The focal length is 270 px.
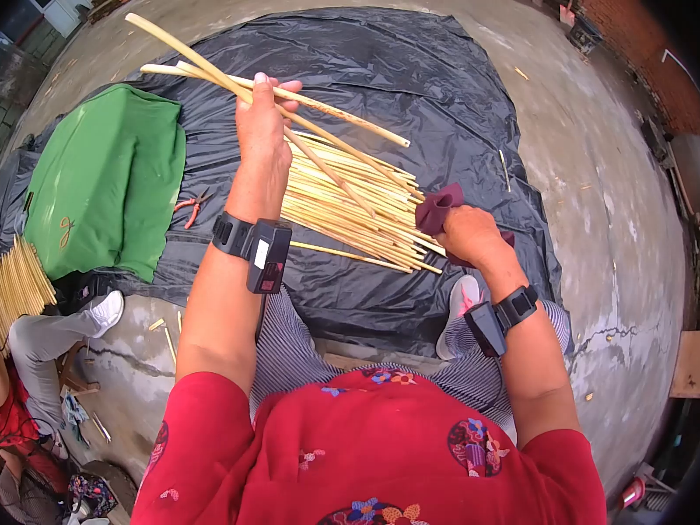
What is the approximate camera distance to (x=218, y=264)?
241 mm

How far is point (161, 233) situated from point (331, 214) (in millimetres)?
589

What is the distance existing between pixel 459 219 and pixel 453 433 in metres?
0.26

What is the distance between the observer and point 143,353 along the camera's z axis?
0.72 m

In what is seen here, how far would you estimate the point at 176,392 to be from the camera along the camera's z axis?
19.0cm

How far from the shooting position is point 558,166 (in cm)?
95.1

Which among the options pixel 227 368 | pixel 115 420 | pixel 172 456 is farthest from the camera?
pixel 115 420

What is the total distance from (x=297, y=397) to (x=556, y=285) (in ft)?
3.31

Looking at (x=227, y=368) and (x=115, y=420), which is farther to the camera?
(x=115, y=420)

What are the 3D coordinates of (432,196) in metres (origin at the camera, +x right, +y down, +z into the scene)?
(0.112, -0.090, 0.348)

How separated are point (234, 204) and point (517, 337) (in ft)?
1.15

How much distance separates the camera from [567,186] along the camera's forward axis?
94.0 centimetres

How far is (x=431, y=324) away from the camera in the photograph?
2.521ft

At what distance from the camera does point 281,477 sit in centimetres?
14.7

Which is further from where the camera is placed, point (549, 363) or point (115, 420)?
point (115, 420)

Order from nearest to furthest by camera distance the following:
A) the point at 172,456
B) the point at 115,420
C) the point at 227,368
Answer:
the point at 172,456 → the point at 227,368 → the point at 115,420

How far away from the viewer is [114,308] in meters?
0.69

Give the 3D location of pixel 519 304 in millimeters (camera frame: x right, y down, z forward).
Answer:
(204, 47, 275)

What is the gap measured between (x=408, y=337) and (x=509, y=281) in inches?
20.04

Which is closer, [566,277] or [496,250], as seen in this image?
[496,250]

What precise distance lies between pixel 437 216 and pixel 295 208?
50.7 centimetres

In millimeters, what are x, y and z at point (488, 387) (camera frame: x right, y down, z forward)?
(220, 191, 347)

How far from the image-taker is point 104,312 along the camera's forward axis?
0.67m
